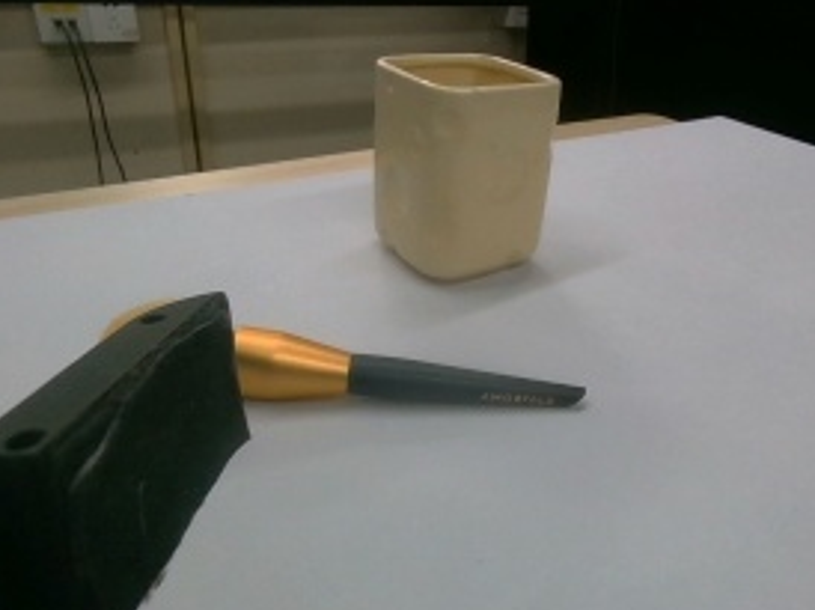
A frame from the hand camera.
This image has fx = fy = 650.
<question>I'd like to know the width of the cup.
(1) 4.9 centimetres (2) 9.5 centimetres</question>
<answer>(2)</answer>
